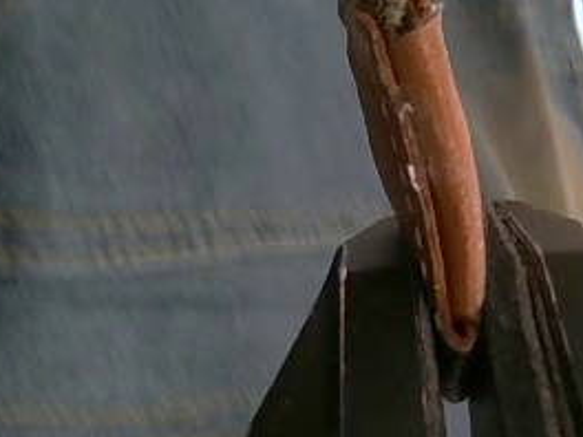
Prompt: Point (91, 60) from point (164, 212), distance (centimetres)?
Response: 3.4 cm

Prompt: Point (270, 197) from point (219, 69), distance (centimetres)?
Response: 3.4 cm

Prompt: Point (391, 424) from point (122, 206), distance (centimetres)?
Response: 12.4 cm

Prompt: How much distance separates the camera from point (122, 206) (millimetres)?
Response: It's about 178 mm away.

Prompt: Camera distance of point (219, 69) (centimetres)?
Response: That's 21.6 cm.

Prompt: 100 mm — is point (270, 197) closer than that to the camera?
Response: no

